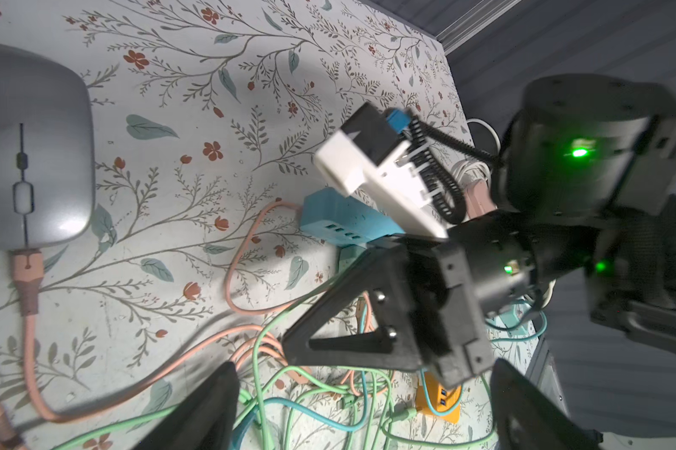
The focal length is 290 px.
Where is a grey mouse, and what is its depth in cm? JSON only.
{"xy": [24, 128], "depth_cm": 15.4}
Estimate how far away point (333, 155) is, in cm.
15.4
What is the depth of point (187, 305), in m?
0.206
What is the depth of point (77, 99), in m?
0.175
